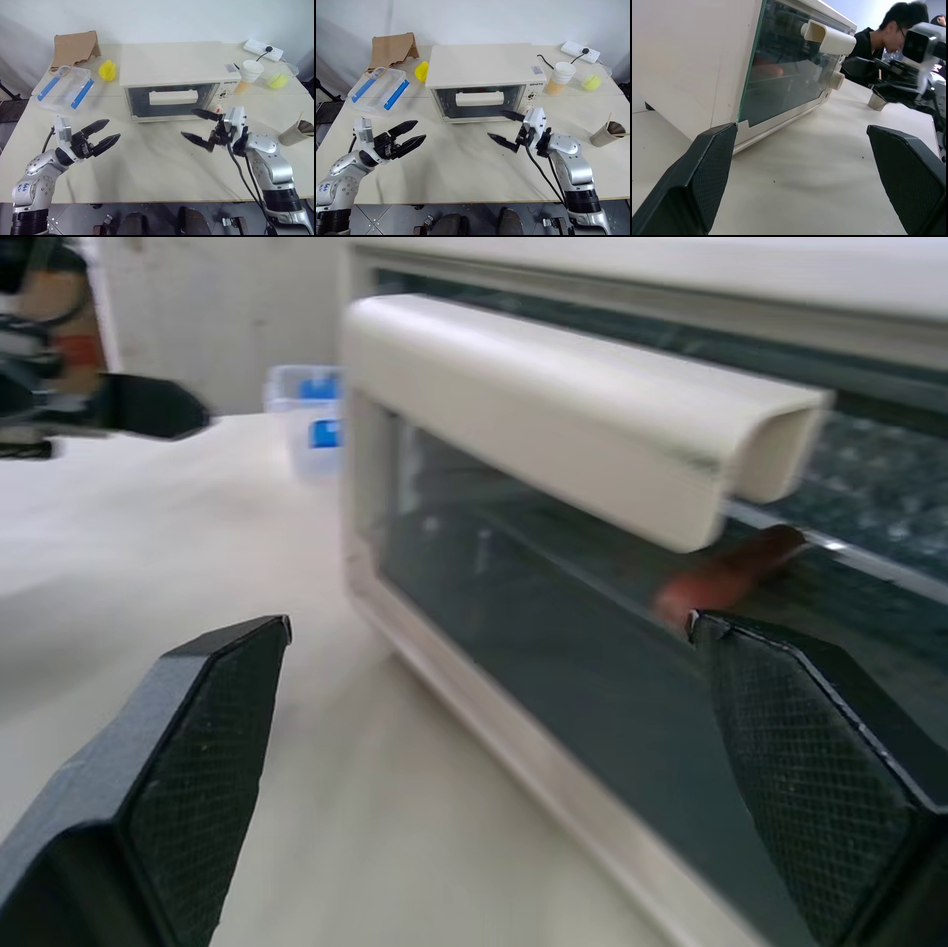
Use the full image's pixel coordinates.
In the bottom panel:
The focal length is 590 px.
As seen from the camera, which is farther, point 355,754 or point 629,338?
point 355,754

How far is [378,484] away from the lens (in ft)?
0.911

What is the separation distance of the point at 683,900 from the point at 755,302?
0.154 m

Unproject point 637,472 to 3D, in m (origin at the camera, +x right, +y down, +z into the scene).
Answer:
(0.032, -0.022, 0.108)

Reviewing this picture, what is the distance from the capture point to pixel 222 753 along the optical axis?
74 mm

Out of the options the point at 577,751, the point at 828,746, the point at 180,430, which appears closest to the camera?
the point at 828,746

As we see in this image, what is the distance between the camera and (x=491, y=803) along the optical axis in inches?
9.58

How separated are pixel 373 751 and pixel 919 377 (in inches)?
9.25

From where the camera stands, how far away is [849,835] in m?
0.063

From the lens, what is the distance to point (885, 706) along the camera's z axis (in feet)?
0.217

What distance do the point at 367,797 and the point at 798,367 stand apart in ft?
0.701

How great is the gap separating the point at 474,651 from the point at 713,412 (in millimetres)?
157

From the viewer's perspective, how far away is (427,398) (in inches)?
6.11

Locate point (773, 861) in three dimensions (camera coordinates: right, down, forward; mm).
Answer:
(41, 36, 77)

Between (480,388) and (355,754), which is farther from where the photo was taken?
(355,754)

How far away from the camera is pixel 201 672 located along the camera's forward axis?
73 millimetres

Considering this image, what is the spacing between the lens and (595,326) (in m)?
0.149
